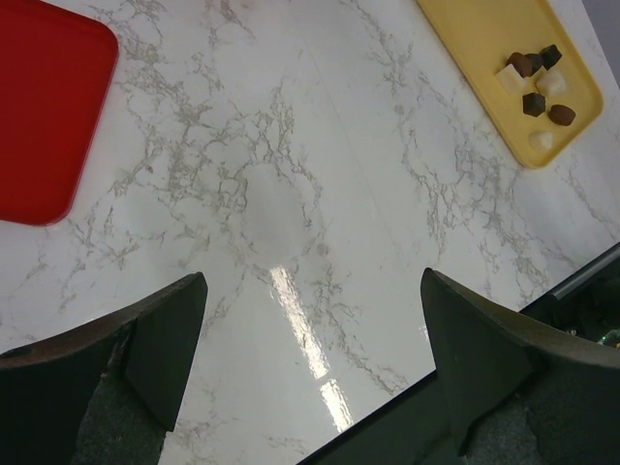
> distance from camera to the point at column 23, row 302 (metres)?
0.287 metres
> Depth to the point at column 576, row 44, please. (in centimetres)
59.0 centimetres
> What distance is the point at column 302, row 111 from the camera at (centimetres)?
39.8 centimetres
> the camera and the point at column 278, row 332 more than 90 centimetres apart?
no
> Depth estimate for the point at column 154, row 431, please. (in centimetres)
10.2 centimetres
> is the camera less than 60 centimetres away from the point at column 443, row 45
yes
